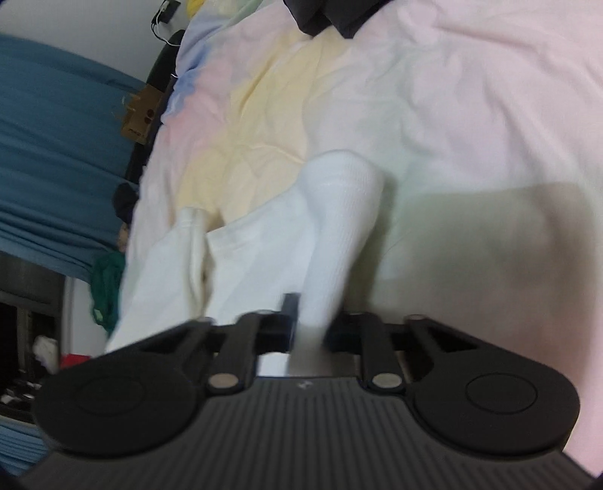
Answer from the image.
<question>ok so point x=426, y=218 and point x=462, y=312, which one is further away from the camera in this shot</question>
<answer>point x=426, y=218</answer>
<question>ok so point x=250, y=176 and point x=207, y=175, which one is further away from the camera in this shot</question>
<answer>point x=207, y=175</answer>
<question>ok so point x=342, y=134 and point x=307, y=100, which one is further away from the camera in this shot</question>
<answer>point x=307, y=100</answer>
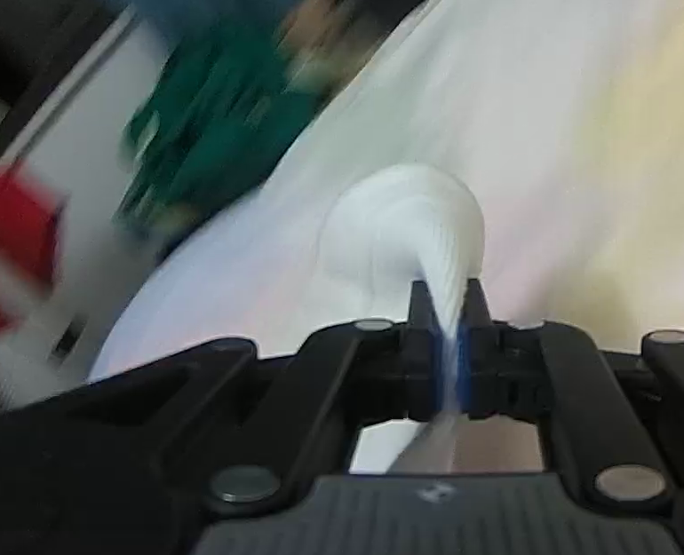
<question>ok so point x=531, y=57 and point x=608, y=81, which one is further away from the camera in this shot</question>
<answer>point x=531, y=57</answer>
<question>ok so point x=509, y=30 and point x=26, y=261, which one is further away from the camera in this shot</question>
<answer>point x=26, y=261</answer>
<question>ok so point x=178, y=202 and point x=595, y=3, which one is further away from the camera in this shot</question>
<answer>point x=178, y=202</answer>
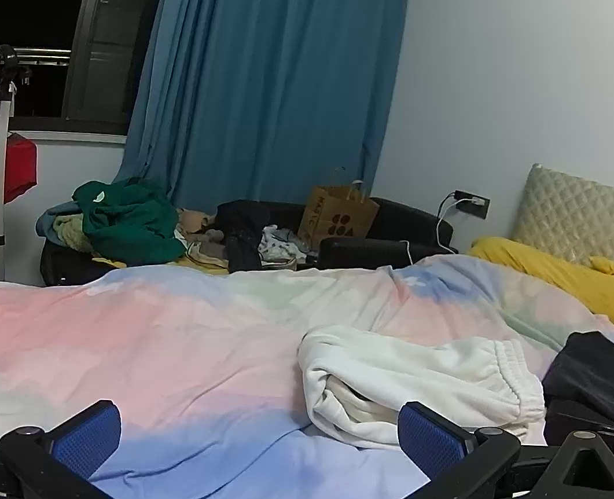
<question>ok so point x=453, y=382 and point x=255, y=80, which one is further away from the camera in this shot</question>
<answer>point x=255, y=80</answer>
<question>ok so point x=155, y=132 and point x=326, y=54, which one is further away from the camera in this shot</question>
<answer>point x=326, y=54</answer>
<question>ok so point x=260, y=46 and point x=491, y=372, which one is further away from the camera in this shot</question>
<answer>point x=260, y=46</answer>
